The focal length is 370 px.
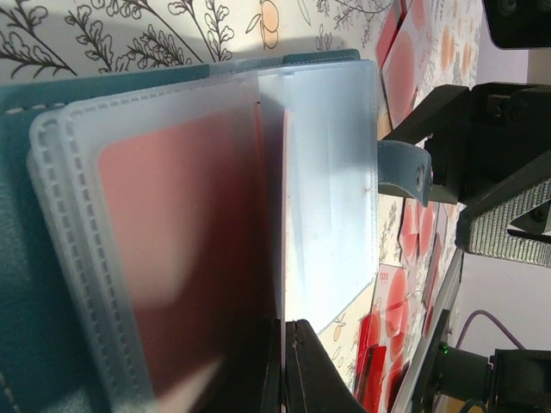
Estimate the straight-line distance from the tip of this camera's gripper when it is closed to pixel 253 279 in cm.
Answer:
2.0

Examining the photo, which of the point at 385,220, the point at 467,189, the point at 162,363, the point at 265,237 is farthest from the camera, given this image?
the point at 385,220

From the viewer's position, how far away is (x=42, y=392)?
0.063 metres

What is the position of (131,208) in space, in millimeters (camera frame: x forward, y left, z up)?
(71, 27, 0)

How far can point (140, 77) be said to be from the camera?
7.6 cm

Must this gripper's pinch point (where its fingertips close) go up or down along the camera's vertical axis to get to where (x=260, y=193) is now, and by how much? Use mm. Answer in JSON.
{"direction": "up", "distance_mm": 38}

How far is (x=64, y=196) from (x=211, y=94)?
0.040m

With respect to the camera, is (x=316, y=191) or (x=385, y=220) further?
(x=385, y=220)

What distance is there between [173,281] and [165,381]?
0.075ft

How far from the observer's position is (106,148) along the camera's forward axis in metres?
0.065

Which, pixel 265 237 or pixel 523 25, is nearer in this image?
pixel 265 237

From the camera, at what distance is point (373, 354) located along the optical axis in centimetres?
25.5

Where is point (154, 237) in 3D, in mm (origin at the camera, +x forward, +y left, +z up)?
(76, 25, -6)

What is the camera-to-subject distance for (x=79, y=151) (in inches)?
2.40

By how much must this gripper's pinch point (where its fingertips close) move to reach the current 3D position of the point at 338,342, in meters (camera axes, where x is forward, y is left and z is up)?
(0.103, -0.032, -0.039)

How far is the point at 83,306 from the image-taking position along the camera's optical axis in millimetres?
66

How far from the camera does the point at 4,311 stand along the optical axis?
0.189ft

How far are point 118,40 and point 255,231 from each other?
2.29 inches

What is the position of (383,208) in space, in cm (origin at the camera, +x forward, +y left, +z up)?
(23.8, -6.9, -0.1)

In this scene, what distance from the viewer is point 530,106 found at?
0.167m

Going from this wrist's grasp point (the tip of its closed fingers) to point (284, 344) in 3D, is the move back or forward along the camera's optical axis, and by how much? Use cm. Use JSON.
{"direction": "back", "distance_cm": 1.9}

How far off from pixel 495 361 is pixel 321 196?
18.41 inches

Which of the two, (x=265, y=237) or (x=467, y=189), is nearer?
(x=265, y=237)

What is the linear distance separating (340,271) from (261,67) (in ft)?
0.285

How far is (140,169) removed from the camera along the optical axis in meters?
0.072

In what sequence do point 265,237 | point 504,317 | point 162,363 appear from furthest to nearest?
point 504,317
point 265,237
point 162,363
